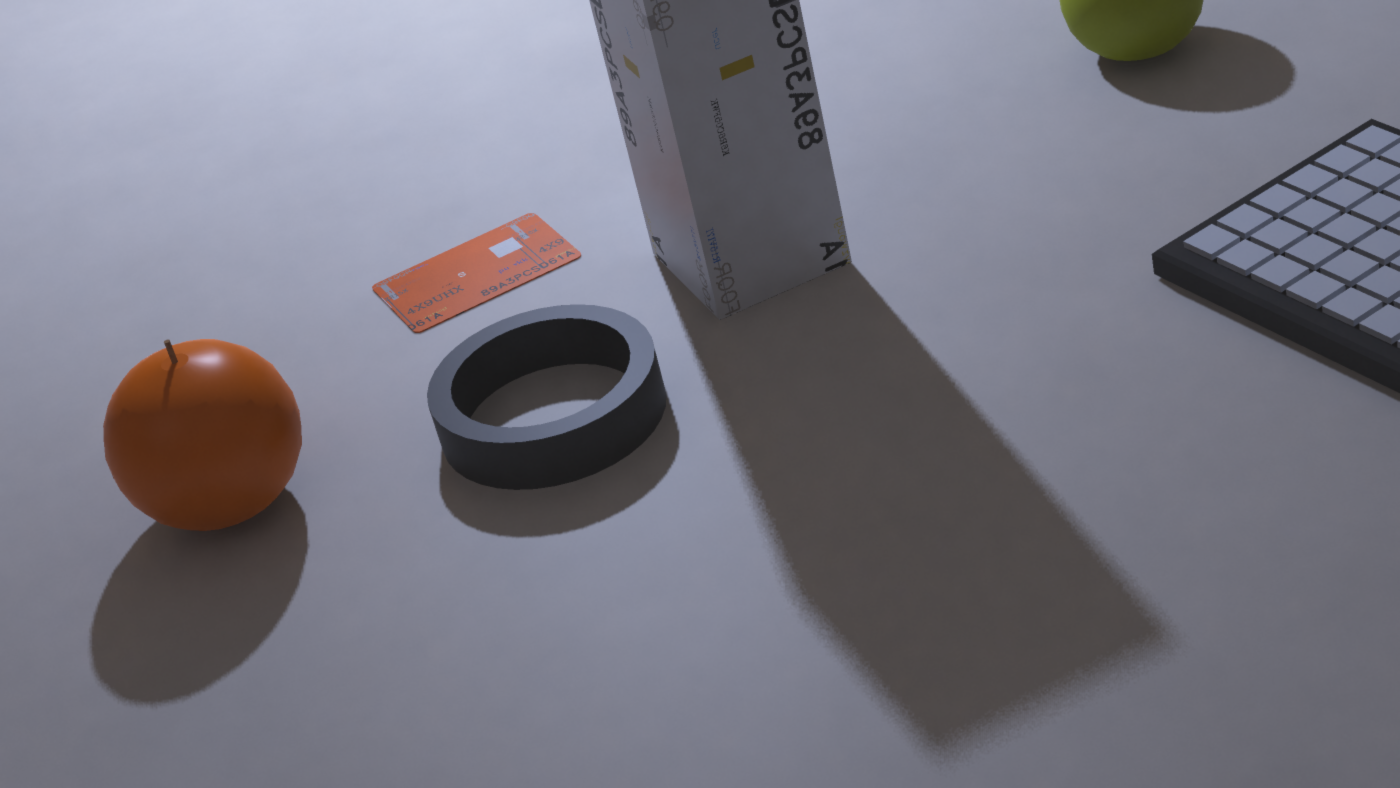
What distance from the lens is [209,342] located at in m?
1.042

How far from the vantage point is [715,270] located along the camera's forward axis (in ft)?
3.585

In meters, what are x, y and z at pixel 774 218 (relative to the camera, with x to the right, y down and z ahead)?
(0.032, -0.075, 1.094)

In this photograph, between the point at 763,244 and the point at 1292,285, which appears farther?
the point at 763,244

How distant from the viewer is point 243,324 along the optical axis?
46.65 inches

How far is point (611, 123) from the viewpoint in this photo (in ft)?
4.167

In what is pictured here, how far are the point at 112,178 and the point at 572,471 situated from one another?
1.373 feet

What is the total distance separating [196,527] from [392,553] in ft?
0.272

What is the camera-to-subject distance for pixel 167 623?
101.1 cm

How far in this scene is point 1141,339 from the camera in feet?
3.389

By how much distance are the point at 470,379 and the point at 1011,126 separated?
0.288 m

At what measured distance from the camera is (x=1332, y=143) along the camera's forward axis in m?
1.096

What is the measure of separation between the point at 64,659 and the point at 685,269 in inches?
12.29

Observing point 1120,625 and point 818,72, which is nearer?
point 1120,625

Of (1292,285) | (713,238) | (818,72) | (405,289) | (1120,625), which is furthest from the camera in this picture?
(818,72)

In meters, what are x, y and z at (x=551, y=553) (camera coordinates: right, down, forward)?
(-0.058, 0.062, 0.997)

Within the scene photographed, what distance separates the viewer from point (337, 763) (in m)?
0.923
